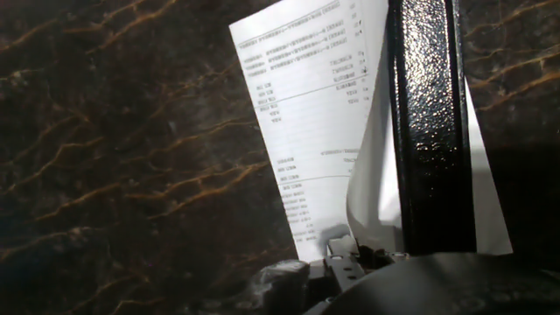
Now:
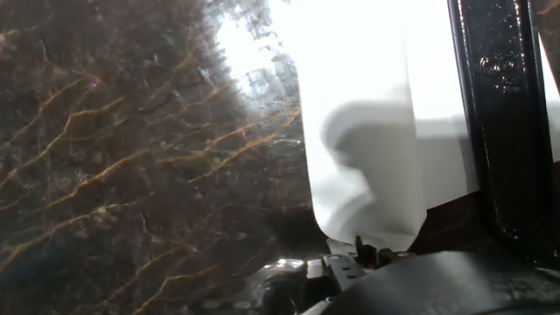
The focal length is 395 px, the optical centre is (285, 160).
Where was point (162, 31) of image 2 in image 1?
[141, 84]
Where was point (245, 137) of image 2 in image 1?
[200, 186]
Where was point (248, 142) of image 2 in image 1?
[203, 190]
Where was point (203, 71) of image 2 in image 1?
[171, 123]
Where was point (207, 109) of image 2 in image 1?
[171, 156]
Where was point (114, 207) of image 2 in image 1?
[86, 230]
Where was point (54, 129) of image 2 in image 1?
[47, 156]
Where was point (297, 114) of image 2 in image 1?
[248, 172]
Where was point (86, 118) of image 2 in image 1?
[73, 150]
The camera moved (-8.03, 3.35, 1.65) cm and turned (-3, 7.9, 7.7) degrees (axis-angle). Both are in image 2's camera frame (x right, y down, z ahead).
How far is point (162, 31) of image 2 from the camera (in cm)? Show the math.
Match in image 1: (141, 84)
Lens distortion: small
Without the rotation = (141, 84) rotated by (3, -7.9, -7.7) degrees = (62, 82)
Disparity in x = 62 - 162 = -100 px
Pixels from centre = 62 - 285 = -223 px
Depth = (focal length * move right - pixels from centre * move ahead) / disparity = (395 * (-8.03) - (-223) * 1.65) / (-100) = (-3171.85 - (-367.95)) / (-100) = -2803.9 / (-100) = 28.0 cm
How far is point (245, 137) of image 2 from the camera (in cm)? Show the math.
Match in image 1: (200, 186)
Lens distortion: small
Without the rotation = (200, 186) rotated by (3, -7.9, -7.7) degrees = (144, 181)
Disparity in x = 144 - 245 = -101 px
Pixels from centre = 144 - 285 = -141 px
Depth = (focal length * move right - pixels from centre * move ahead) / disparity = (395 * (-8.03) - (-141) * 1.65) / (-101) = (-3171.85 - (-232.65)) / (-101) = -2939.2 / (-101) = 29.1 cm
